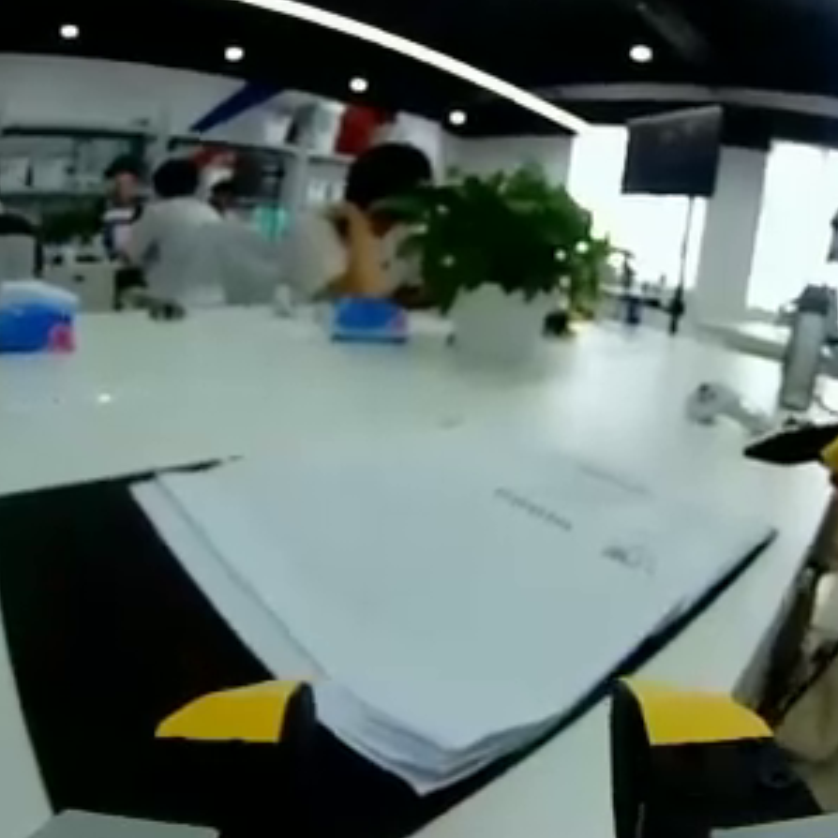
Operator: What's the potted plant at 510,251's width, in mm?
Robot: Best guess: 266 millimetres.
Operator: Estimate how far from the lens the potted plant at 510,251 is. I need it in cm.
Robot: About 81.8 centimetres.
